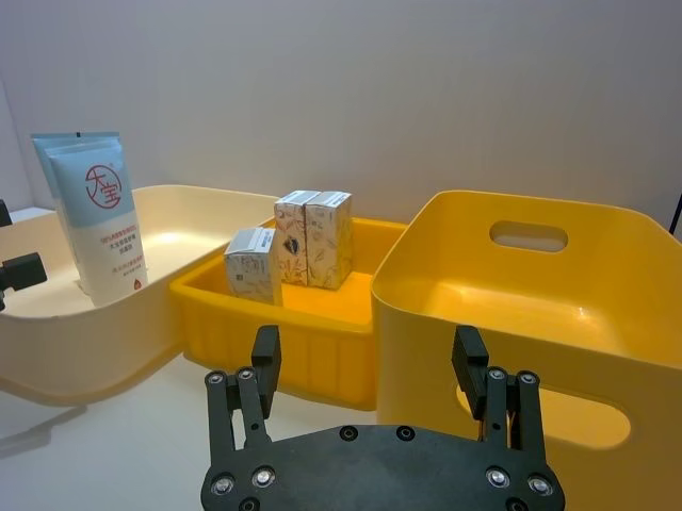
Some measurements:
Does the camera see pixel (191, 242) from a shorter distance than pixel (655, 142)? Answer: no
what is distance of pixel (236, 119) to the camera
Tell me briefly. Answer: Depth: 55.9 cm.
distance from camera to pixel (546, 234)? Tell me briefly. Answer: Roughly 45.7 cm.
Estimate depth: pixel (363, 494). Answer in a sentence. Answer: That's 10.3 cm.
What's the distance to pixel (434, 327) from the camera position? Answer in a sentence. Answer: Pixel (434, 327) sits about 21.4 cm away.
